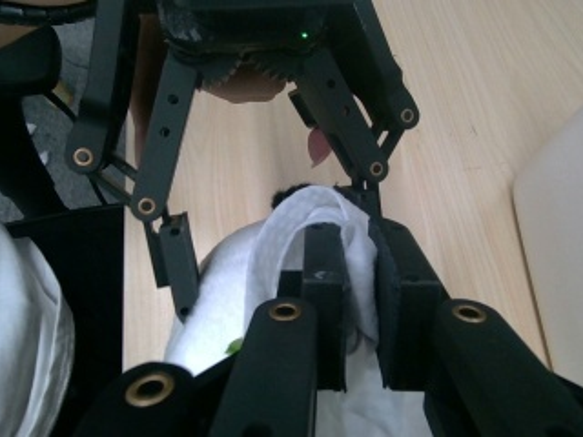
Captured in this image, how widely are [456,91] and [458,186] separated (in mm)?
118

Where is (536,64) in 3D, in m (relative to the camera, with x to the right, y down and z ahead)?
(0.281, -0.177, 0.437)

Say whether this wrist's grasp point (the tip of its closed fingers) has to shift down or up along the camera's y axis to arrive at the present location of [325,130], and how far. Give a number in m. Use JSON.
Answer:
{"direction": "up", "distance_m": 0.041}

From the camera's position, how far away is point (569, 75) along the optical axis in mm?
431

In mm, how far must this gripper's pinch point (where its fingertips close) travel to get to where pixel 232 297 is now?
35

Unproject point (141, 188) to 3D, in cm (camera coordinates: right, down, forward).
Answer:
(-4.7, -0.9, 12.6)

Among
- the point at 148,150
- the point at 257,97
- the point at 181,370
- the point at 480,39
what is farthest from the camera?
the point at 480,39

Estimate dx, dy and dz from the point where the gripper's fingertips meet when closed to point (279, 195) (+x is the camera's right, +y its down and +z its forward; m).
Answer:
(-0.025, -0.030, 0.253)

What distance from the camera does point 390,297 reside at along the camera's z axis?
0.079m

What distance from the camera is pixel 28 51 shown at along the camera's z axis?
376 millimetres

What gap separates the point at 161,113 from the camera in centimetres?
12.1

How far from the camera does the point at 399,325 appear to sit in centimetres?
7.4

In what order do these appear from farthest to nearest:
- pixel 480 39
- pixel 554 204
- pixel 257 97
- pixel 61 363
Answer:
pixel 480 39, pixel 61 363, pixel 554 204, pixel 257 97

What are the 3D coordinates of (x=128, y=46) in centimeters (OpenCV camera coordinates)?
(-4.9, -5.2, 12.3)

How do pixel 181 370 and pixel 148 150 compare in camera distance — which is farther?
pixel 148 150

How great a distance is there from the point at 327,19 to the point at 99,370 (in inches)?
15.63

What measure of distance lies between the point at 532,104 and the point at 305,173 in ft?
0.866

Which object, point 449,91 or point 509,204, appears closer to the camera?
point 509,204

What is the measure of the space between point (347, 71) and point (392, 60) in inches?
0.68

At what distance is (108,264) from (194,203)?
15.4 centimetres

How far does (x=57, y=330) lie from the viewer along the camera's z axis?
0.368 meters

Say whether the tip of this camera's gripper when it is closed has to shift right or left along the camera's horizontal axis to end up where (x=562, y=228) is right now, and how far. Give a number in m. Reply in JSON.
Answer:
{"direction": "right", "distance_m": 0.188}

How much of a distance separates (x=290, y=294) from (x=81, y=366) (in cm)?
39.1

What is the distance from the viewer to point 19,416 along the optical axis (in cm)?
32.7

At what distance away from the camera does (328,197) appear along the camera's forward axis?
119 mm

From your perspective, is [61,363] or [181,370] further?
[61,363]

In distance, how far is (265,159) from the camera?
1.247ft
